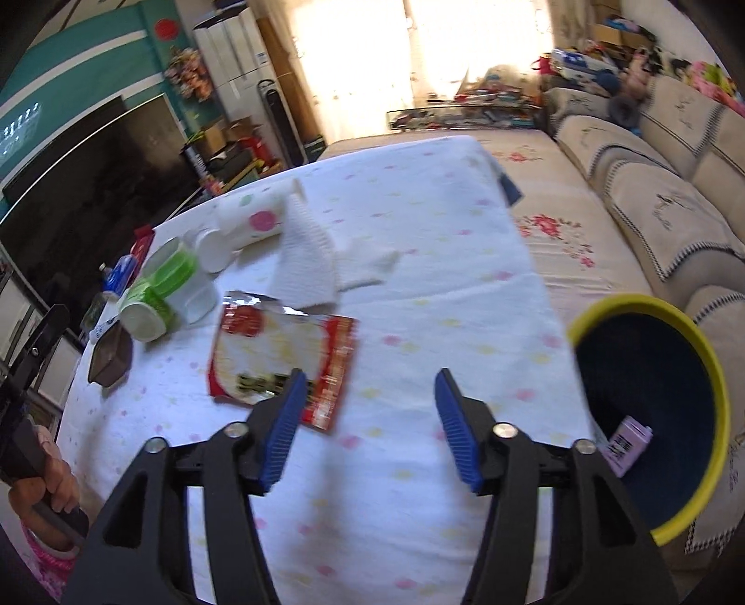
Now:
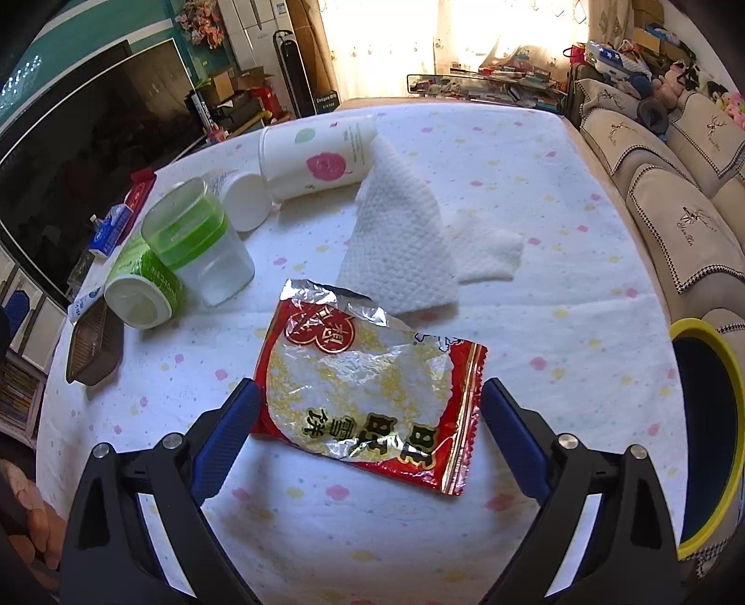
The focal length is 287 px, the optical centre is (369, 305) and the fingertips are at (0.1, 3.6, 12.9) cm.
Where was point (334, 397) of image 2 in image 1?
[253, 365]
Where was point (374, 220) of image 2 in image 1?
[287, 254]
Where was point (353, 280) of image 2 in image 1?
[269, 293]
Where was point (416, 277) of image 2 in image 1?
[303, 285]
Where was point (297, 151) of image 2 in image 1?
[241, 211]
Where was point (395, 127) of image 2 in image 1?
[324, 179]
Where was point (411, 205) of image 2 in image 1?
[307, 240]
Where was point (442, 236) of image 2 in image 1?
[325, 258]
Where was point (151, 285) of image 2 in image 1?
[151, 309]
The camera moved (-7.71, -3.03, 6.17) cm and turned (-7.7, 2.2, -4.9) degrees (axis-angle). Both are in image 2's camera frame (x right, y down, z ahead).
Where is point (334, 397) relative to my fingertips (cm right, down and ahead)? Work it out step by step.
Same point in image 1: (253, 365)
Lens distortion: too large to triangulate
Estimated depth ≈ 11.6 cm
Right of the camera ≈ -1.5 cm
Down from the camera ≈ 3.9 cm
Offset = (right, down, depth) − fingertips = (-1.5, 3.9, 11.6) − (0.1, 3.6, 12.9) = (-1.6, 0.3, -1.3) cm
Between the fingers? yes
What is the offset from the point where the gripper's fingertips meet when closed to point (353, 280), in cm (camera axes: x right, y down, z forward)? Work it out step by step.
Same point in image 1: (269, 293)
Lens distortion: small
Without the rotation = (269, 293) rotated by (7.7, -2.2, 4.9) degrees = (258, 244)
Disparity in x = 258 − 353 = -95 px
Pixels from centre = 258 − 369 = -111 px
Depth = (focal length × move right − pixels from centre × move ahead) / disparity = (287 × (-7.71) − (-111) × 6.17) / (-95) = (-2212.77 − (-684.87)) / (-95) = -1527.9 / (-95) = 16.1 cm
Right of the camera = (x − centre x) × depth / focal length = (353 − 369) × 16.1 / 287 = -0.9 cm
Down from the camera = (y − centre y) × depth / focal length = (280 − 305) × 16.1 / 287 = -1.4 cm
Offset = (right, down, depth) − fingertips = (-0.9, -1.4, 16.1) − (0.1, 3.6, 12.9) = (-1.0, -5.0, 3.2) cm
Between the fingers? no
